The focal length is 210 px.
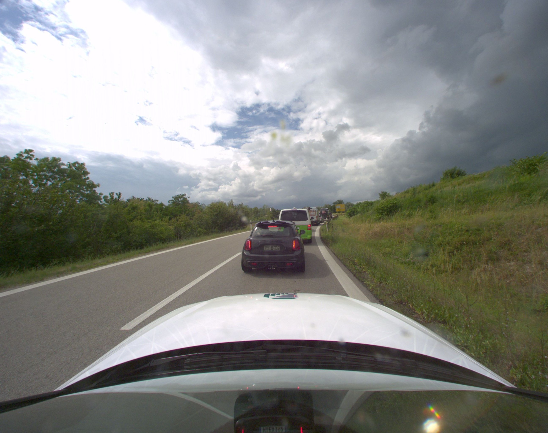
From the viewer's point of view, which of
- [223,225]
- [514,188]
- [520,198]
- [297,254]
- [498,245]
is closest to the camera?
[297,254]

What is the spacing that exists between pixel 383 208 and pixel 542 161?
39.1 feet

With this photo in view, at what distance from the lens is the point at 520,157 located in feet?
54.8

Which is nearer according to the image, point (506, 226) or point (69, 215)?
point (506, 226)

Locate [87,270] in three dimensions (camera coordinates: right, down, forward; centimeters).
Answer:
(-573, 162, 616)

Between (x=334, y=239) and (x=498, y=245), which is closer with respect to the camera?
(x=498, y=245)

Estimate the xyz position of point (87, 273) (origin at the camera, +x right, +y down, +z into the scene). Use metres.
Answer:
(-5.40, 1.63, 5.81)

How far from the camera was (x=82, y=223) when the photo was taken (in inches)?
518

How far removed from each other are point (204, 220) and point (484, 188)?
88.0 feet

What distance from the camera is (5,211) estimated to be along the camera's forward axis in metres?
8.85

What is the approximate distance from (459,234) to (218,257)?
902 cm

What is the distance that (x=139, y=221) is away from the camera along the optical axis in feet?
55.6

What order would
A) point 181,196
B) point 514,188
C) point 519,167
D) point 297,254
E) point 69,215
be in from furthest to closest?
1. point 181,196
2. point 519,167
3. point 514,188
4. point 69,215
5. point 297,254

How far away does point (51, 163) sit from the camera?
1620 centimetres

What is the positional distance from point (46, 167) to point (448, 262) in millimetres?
24779

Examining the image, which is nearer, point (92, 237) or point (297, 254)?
point (297, 254)

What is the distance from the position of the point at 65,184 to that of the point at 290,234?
19219 mm

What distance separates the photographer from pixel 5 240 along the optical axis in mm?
7916

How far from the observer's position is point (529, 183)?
12493 mm

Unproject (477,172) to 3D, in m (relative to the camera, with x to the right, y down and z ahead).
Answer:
(24.19, -5.15, 24.87)

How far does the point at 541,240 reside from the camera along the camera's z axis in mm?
5337

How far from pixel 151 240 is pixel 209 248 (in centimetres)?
899

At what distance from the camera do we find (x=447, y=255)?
7.18 m
